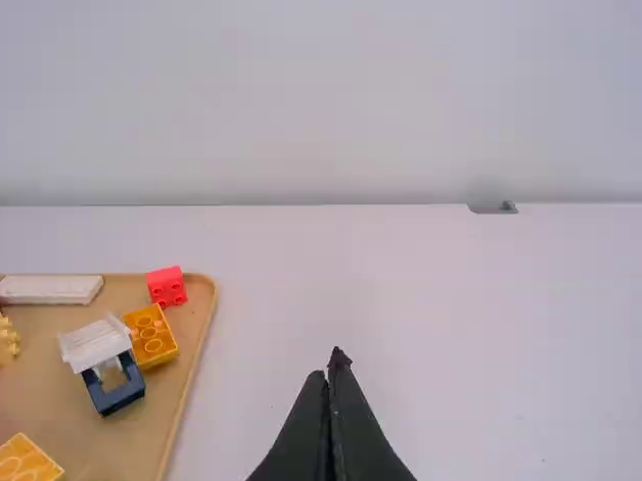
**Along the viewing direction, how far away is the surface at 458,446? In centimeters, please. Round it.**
Roughly 27 centimeters from the viewpoint.

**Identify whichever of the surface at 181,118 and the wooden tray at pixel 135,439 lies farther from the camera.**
The farther one is the surface at 181,118.

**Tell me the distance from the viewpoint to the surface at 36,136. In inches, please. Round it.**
21 inches.

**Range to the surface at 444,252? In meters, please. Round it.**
0.47 meters.

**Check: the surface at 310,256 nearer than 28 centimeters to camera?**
No.

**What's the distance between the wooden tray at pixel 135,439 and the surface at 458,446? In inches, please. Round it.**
Estimated: 9 inches.

